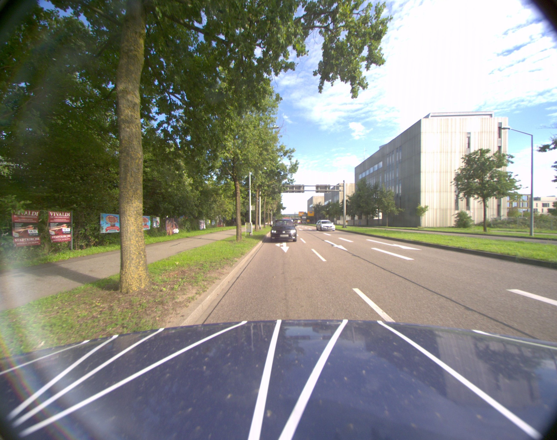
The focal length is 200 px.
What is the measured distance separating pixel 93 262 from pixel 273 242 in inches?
364

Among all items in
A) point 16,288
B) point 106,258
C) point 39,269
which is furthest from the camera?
point 106,258

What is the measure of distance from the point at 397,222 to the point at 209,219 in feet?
151

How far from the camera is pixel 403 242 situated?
12359 mm

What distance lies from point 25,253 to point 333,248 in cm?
1216

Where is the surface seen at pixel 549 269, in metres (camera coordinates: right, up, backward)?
(7.72, -1.36, -5.60)

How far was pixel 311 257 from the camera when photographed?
8.78m

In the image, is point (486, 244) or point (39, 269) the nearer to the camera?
point (39, 269)

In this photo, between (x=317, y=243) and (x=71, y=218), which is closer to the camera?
(x=71, y=218)

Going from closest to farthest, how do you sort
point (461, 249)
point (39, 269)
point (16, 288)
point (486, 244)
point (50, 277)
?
point (16, 288)
point (50, 277)
point (39, 269)
point (461, 249)
point (486, 244)

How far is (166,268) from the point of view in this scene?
245 inches

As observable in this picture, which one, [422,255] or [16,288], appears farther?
[422,255]

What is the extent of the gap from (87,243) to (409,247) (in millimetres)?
16469

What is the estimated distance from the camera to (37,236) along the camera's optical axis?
23.0 feet

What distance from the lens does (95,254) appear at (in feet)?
27.5

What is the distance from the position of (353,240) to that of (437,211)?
1554 inches

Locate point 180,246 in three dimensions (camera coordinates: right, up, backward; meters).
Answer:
(-5.74, -1.44, -11.37)

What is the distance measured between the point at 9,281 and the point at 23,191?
7817 mm

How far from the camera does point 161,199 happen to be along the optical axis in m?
17.2

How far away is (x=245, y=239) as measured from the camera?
1601cm

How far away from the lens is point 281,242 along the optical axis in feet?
47.8

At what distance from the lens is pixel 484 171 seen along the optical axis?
2113cm

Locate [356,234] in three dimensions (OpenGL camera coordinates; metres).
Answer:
(7.66, -1.27, -19.57)
